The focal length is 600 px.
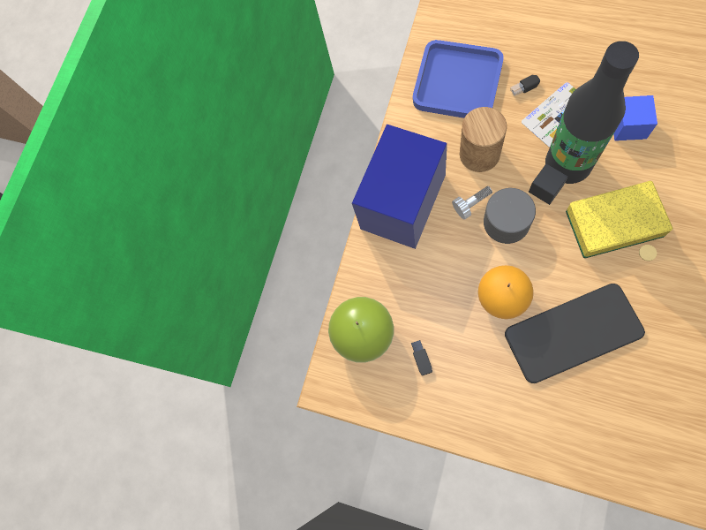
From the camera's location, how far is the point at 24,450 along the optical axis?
157.9 cm

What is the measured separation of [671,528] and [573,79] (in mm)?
1070

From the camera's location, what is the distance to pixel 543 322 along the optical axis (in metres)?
0.726

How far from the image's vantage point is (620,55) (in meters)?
0.566

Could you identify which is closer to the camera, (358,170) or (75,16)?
(358,170)

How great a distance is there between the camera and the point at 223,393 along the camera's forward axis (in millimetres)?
1554

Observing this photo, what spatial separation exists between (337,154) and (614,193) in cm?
105.4

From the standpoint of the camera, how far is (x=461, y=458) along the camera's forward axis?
4.724ft

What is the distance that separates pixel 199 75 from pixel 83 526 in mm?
1157

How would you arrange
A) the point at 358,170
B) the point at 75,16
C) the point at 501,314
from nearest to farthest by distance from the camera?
the point at 501,314 → the point at 358,170 → the point at 75,16

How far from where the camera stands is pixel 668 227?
0.718 metres

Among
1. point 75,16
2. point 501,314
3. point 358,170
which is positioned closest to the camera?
point 501,314

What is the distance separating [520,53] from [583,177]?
205 mm

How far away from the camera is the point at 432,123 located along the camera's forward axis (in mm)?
826

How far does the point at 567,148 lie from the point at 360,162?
1.021 meters

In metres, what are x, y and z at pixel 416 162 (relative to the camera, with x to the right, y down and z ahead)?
(0.074, -0.121, 0.711)

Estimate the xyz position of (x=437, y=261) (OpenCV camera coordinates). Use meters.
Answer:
(0.108, -0.004, 0.772)

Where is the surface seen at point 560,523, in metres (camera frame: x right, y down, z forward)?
(0.473, 0.587, 1.375)

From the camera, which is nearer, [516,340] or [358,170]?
[516,340]

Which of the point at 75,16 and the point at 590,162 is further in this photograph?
the point at 75,16

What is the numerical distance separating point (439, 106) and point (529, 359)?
35.2 cm

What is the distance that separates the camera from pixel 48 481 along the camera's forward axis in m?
1.548

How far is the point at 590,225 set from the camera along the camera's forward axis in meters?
0.730
